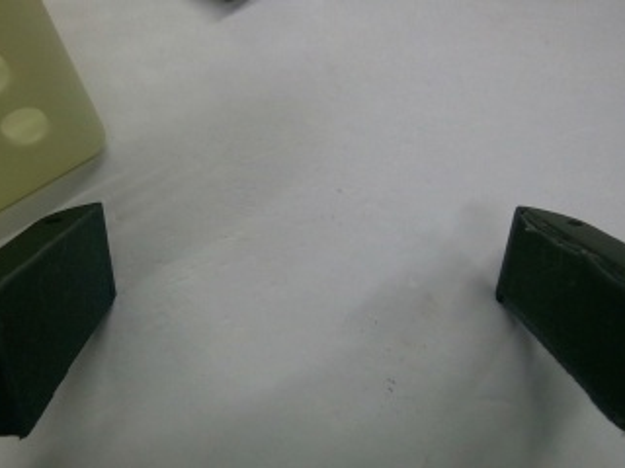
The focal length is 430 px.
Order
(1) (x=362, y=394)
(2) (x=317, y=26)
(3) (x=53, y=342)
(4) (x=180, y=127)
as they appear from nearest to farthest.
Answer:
(3) (x=53, y=342) < (1) (x=362, y=394) < (4) (x=180, y=127) < (2) (x=317, y=26)

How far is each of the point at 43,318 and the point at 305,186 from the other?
0.219 feet

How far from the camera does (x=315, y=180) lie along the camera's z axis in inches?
4.38

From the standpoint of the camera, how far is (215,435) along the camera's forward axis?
0.277ft

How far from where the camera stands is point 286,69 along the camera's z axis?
127mm

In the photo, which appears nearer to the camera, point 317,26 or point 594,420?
point 594,420

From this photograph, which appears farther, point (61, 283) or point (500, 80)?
point (500, 80)

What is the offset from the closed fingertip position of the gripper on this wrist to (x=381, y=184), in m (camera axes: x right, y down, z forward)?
(0.017, -0.015, 0.000)

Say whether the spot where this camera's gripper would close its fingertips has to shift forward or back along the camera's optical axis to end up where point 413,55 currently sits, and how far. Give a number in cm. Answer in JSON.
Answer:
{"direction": "forward", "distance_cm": 2.2}

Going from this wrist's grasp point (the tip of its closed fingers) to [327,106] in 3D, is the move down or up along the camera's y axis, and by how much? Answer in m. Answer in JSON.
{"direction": "up", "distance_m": 0.039}

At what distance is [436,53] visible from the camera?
0.442ft

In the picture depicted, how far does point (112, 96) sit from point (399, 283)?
0.095 m

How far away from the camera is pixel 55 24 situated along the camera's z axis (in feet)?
0.418

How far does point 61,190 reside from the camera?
10.4cm

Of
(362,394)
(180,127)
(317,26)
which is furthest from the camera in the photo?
(317,26)

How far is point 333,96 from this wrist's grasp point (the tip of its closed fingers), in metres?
0.044

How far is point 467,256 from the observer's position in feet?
0.347

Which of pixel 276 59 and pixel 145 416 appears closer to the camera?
pixel 145 416

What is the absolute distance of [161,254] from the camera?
99 millimetres

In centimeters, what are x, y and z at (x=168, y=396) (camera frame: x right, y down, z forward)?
(-3.0, 3.4, 8.7)

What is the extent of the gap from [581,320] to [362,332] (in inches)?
1.62

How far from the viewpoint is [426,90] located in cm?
12.8

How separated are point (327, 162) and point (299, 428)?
6.5 cm

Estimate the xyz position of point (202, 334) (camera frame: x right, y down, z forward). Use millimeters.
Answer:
(-25, 22, 92)

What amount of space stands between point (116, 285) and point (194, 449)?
0.132 ft

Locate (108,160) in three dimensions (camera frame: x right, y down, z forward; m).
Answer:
(-0.054, -0.019, 0.109)
